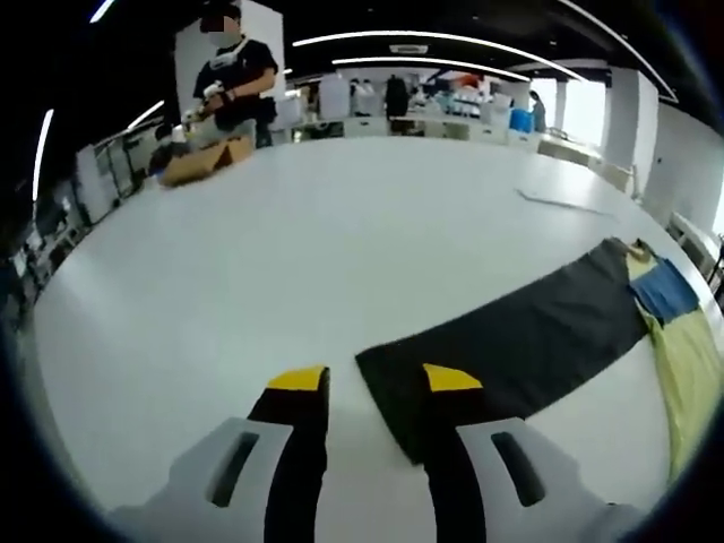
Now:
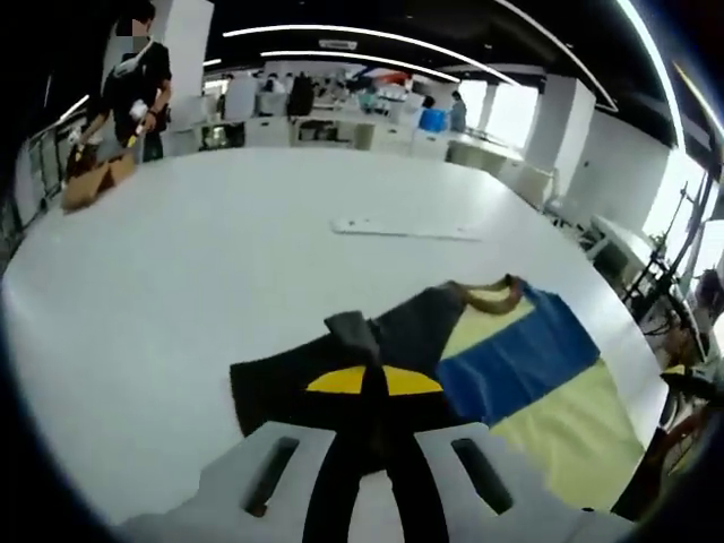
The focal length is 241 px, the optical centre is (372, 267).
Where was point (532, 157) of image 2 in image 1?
[610, 155]
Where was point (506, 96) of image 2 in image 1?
[576, 93]
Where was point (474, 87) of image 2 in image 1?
[545, 85]
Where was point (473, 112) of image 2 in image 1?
[549, 111]
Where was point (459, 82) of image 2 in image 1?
[530, 80]
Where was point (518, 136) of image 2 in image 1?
[594, 134]
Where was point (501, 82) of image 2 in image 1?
[569, 78]
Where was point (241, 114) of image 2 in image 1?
[338, 114]
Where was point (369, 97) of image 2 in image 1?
[448, 100]
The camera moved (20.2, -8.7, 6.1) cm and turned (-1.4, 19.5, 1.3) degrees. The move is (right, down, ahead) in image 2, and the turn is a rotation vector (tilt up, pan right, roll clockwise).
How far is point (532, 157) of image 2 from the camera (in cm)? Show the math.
Match in image 1: (610, 155)
Lens distortion: too large to triangulate
Depth by eye: about 316.8 cm
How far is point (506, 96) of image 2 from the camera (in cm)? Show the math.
Match in image 1: (576, 93)
Lens distortion: too large to triangulate
Depth by eye: about 385.4 cm
